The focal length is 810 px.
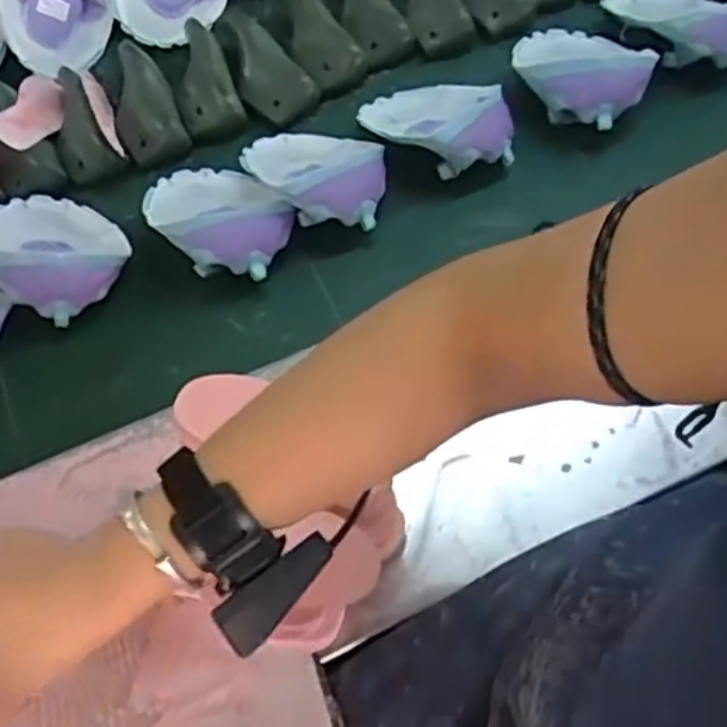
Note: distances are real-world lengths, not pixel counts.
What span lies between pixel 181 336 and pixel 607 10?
2.018ft

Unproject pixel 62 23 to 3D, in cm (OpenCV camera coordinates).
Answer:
(-37.6, -42.6, 97.6)

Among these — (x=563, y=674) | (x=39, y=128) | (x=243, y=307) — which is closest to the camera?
(x=563, y=674)

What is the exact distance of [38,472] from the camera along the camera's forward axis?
670 millimetres

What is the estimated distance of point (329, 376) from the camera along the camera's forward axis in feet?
1.37

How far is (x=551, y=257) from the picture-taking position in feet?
1.26

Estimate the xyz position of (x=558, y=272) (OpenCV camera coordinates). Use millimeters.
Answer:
(91, -43, 381)

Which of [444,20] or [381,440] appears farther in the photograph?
[444,20]

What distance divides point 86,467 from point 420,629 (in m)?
0.30

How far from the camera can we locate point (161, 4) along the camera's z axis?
983 millimetres

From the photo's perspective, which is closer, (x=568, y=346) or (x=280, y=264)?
(x=568, y=346)

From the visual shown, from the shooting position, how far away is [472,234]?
82.0 cm

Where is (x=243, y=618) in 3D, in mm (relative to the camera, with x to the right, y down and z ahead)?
(-61, 129, 416)

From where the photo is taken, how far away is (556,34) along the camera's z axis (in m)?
0.93

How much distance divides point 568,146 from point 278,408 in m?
0.56

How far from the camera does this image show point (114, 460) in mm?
668

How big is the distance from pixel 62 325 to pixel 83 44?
447 mm

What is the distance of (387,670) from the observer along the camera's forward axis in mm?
576

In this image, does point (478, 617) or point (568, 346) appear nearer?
point (568, 346)

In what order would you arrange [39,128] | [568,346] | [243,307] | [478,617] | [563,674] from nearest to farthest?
[568,346]
[563,674]
[478,617]
[243,307]
[39,128]

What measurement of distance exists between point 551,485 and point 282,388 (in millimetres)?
311

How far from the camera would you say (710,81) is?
884mm

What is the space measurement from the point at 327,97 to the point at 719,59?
0.43 m
